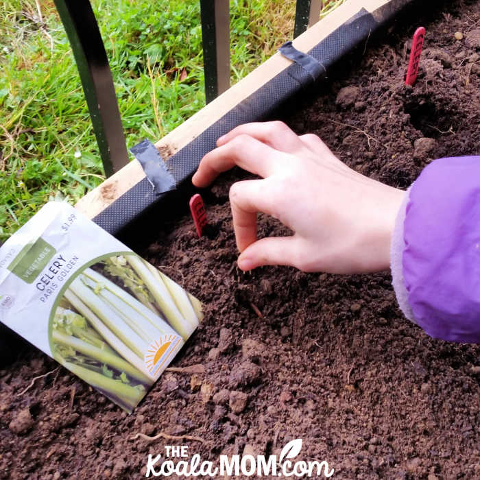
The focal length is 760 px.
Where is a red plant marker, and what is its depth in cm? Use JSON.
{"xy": [415, 55], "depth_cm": 65.6}
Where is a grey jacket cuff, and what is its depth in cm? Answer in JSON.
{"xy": [398, 259], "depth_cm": 46.7}
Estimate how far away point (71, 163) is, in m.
0.793
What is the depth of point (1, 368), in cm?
54.7
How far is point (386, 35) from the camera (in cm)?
71.2
